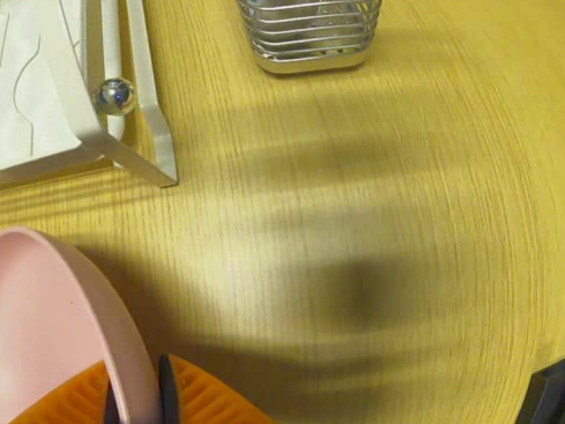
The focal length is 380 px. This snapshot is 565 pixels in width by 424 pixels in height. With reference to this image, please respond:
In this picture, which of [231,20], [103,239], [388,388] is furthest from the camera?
[231,20]

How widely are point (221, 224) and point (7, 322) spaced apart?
151mm

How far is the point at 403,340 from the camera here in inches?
6.92

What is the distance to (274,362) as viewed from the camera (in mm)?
177

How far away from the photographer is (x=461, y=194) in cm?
19.2

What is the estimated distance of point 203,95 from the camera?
0.714ft

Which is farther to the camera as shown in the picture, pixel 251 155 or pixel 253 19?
pixel 251 155

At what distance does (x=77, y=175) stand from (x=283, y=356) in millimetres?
173

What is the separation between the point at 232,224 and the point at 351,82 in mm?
119

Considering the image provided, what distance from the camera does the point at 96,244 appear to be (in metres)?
0.20

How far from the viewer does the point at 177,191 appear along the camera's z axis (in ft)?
0.67

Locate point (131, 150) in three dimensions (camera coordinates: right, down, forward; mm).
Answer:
(-63, -30, 149)

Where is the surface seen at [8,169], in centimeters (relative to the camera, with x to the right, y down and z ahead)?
(-12.6, -2.4, 14.3)

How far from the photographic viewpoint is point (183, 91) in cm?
22.0

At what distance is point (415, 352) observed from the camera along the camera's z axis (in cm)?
17.3

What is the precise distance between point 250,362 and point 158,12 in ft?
0.91
